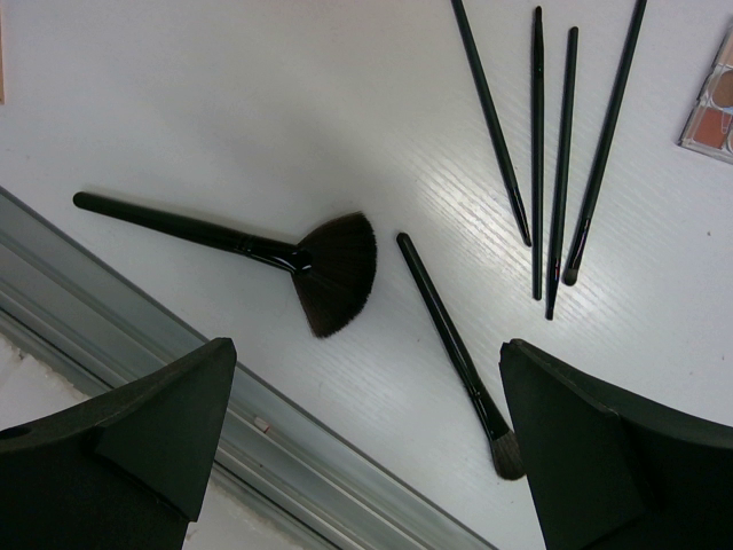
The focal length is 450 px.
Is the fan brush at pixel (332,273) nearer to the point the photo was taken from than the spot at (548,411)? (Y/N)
N
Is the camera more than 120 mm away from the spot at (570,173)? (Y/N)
Y
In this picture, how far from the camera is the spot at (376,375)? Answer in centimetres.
28.7 cm or so.
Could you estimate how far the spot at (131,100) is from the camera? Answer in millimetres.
267 mm, roughly.
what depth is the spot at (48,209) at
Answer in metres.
0.282 m.
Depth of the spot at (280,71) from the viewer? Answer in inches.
Depth: 10.2 in.
